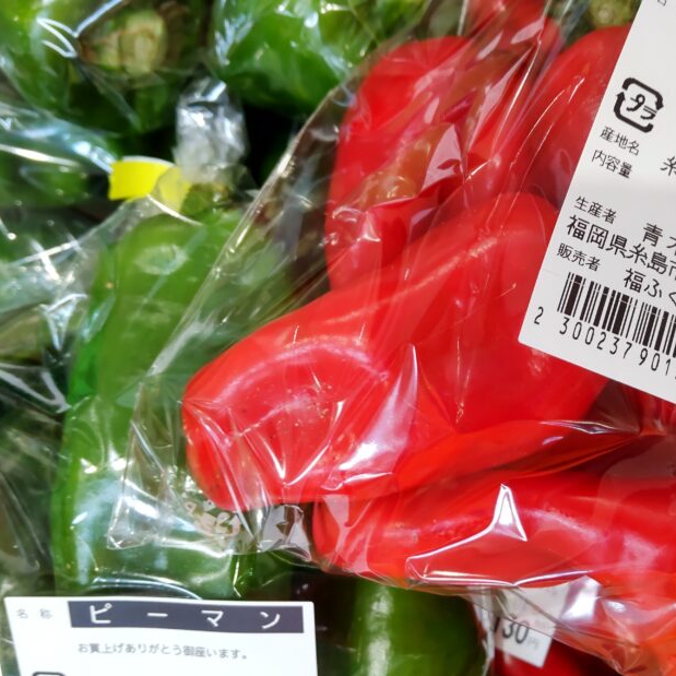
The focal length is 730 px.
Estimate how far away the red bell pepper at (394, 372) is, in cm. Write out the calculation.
Opposite edges: (182, 423), (545, 251)
Actual size ≈ 7.2 cm
Apparent size = sqrt((545 - 182)^2 + (423 - 251)^2) = 402 px
Depth = focal length * actual size / apparent size = 730 * 7.2 / 402 = 13.1 cm
